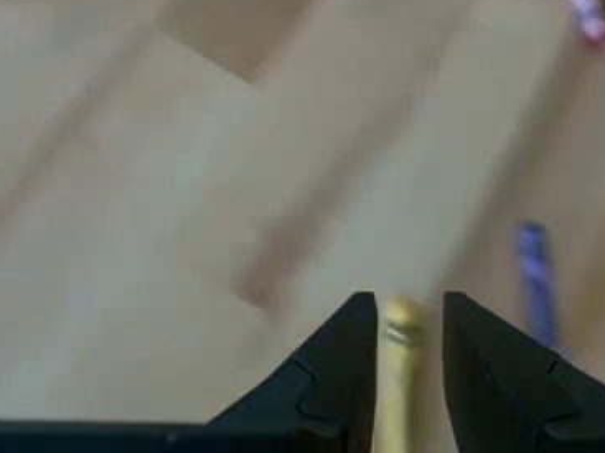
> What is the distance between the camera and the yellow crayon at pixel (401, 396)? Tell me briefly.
About 17.0 cm from the camera.
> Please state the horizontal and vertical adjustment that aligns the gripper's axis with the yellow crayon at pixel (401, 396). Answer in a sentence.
Move the gripper 0.2 cm to the right and 5.3 cm down.
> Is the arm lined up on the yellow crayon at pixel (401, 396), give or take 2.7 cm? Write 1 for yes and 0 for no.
0
